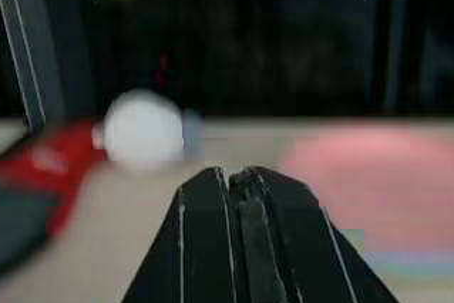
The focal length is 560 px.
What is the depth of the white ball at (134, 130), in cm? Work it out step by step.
Physical size ≈ 8.1 cm
Edge pixels: (103, 130), (182, 130)
Apparent size = 182 − 103 = 79 px
Depth = focal length × physical size / apparent size = 560 × 8.1 / 79 = 57.4 cm
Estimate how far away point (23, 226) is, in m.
0.490
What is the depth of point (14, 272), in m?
0.455
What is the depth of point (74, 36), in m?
0.897
